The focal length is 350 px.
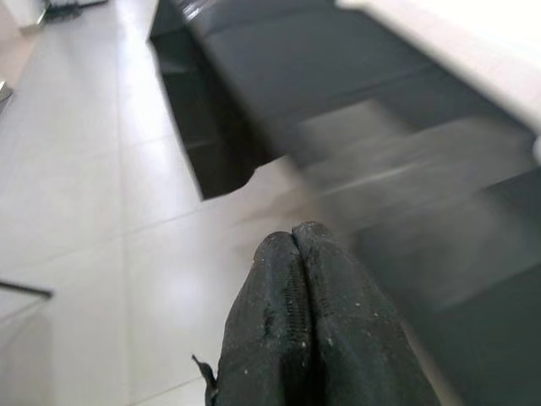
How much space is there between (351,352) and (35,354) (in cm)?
106.6

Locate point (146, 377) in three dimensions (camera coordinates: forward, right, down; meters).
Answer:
(0.787, -0.291, 0.405)

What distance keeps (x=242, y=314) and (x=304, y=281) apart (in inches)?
0.57

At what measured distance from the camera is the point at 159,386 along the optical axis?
0.77m

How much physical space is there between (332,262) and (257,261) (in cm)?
1.8

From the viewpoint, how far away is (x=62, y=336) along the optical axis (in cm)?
87.6

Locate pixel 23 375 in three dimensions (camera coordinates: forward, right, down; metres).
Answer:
(0.831, -0.606, 0.420)

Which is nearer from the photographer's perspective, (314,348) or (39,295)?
(314,348)

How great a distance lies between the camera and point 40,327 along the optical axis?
90.2cm

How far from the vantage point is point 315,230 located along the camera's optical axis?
0.09 meters

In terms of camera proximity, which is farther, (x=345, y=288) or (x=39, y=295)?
(x=39, y=295)

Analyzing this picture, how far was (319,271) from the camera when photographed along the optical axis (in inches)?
2.81

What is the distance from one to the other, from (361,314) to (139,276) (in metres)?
1.00

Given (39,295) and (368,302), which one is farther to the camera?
(39,295)

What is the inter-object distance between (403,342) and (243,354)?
0.03 m

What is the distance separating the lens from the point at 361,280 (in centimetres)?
7.1

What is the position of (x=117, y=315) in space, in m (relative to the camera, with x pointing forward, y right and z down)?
(0.891, -0.406, 0.295)

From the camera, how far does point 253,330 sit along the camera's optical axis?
0.06 meters

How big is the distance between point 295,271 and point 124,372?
2.938 ft

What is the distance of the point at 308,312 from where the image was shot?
64mm

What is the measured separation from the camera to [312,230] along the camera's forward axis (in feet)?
0.29
